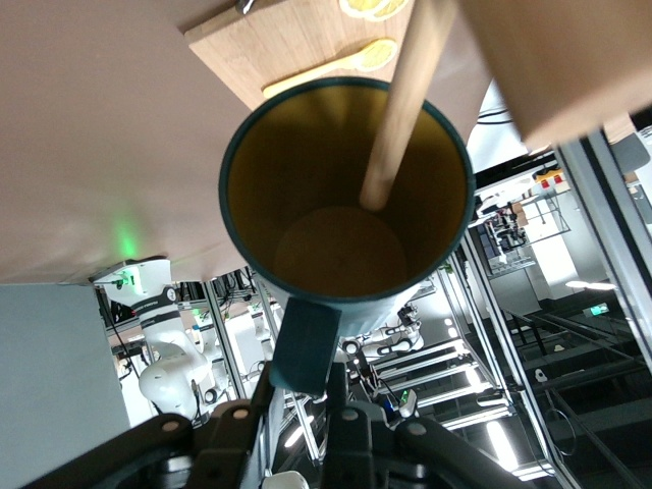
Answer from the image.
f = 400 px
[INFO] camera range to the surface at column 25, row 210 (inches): 24.5
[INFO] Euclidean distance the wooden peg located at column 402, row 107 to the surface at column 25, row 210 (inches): 28.3
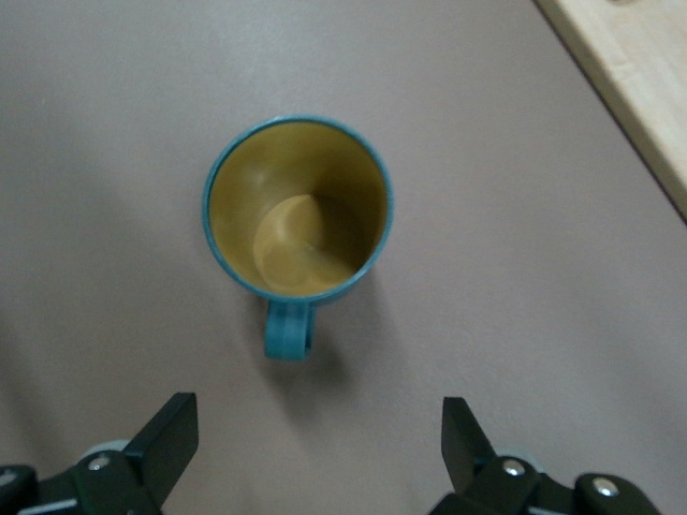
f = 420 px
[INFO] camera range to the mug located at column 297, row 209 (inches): 10.7
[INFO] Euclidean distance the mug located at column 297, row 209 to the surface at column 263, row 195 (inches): 1.2
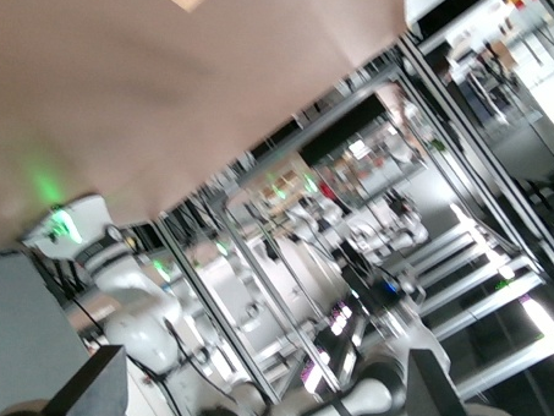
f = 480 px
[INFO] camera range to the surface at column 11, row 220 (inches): 42.4
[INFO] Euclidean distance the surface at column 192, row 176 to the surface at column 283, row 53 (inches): 26.6
